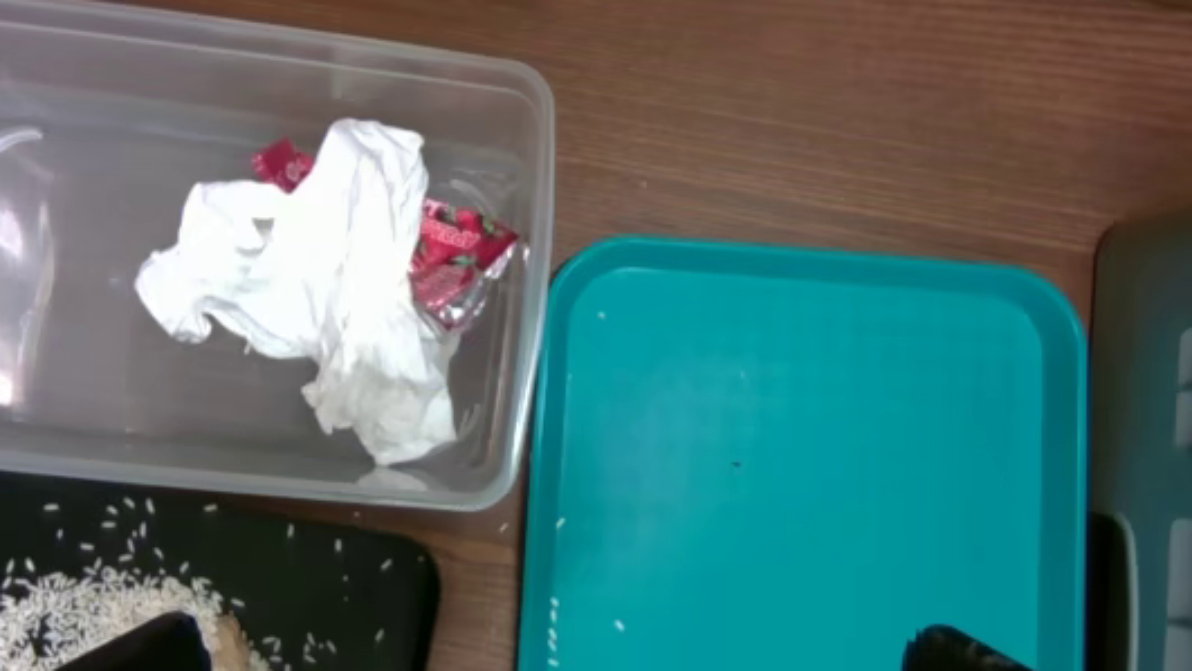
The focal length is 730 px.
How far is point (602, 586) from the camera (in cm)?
38.7
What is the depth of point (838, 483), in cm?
40.0
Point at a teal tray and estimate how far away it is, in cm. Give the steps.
Location: (809, 447)
Opposite edges: (529, 516), (1083, 534)
Size in pixels = √((1083 − 529)² + (534 − 516)²) = 554 px
Actual size ≈ 30.4 cm
Depth = focal length × actual size / size in pixels = 730 × 30.4 / 554 = 40.1 cm
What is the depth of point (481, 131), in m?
0.36
